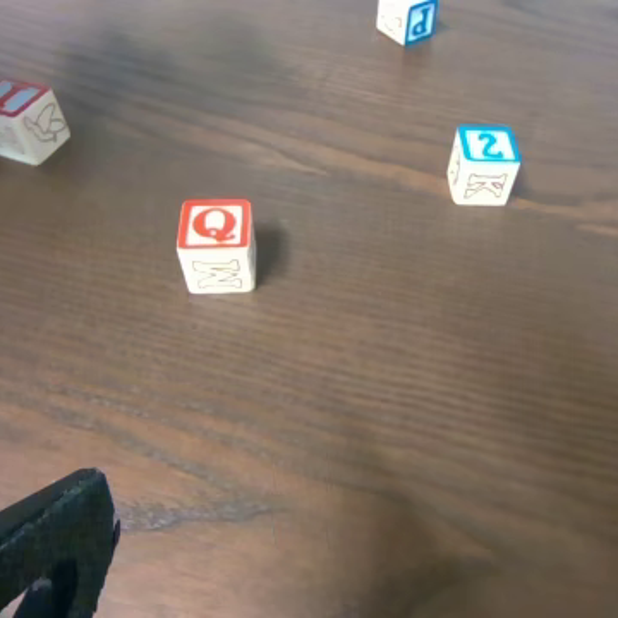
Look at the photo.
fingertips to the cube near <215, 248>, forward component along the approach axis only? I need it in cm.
15.1
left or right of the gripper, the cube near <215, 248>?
left
